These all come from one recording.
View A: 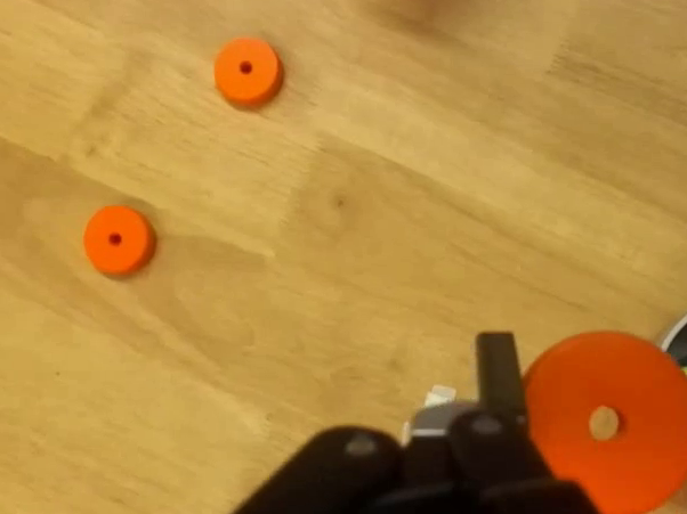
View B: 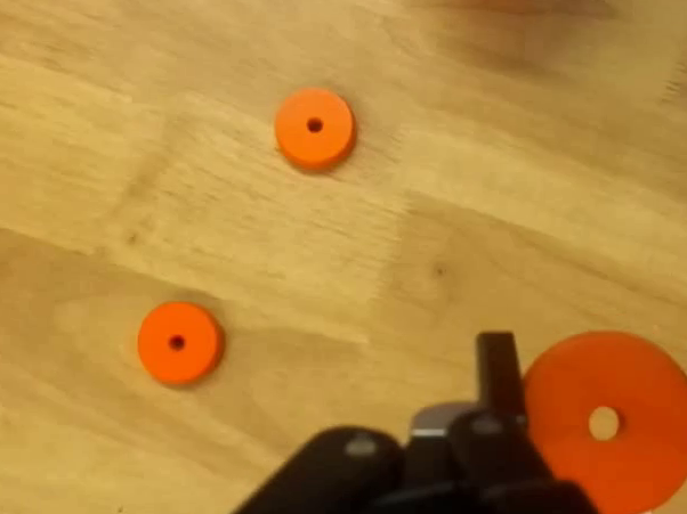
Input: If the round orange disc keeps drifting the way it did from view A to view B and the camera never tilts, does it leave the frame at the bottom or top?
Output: bottom
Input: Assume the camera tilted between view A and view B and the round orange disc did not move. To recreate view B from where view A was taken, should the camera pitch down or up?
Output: up
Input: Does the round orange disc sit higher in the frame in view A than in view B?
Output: yes
